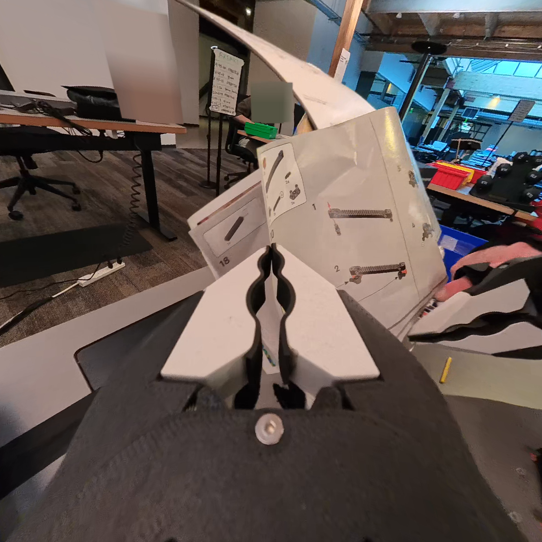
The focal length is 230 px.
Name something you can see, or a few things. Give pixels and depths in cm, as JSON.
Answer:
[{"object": "yellow pin", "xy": [445, 370], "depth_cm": 40.1}, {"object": "open instruction booklet", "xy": [352, 205], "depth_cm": 18.1}]

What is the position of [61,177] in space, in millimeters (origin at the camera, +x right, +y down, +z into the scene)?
(-2200, -981, 2390)

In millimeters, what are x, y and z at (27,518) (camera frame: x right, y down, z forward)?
(-44, 45, 41)

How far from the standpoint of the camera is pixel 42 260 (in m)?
1.377

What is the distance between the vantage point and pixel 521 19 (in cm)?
457.8

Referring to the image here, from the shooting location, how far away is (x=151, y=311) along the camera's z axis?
1.295ft

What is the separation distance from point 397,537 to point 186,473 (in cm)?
3.7

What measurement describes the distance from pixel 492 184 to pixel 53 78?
4716 mm

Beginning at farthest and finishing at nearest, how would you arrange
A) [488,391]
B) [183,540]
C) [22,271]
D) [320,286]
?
[22,271] > [488,391] > [320,286] > [183,540]

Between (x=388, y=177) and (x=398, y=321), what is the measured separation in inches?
5.17

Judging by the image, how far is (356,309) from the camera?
85 mm

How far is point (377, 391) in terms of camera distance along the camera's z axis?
0.060 meters

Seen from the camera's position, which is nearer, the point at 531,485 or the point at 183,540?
the point at 183,540

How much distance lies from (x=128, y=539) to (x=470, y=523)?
5.6cm

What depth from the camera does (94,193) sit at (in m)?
2.242

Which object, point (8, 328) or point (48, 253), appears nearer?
point (8, 328)

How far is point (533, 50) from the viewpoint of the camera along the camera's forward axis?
15.339ft

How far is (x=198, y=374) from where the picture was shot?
0.064 metres
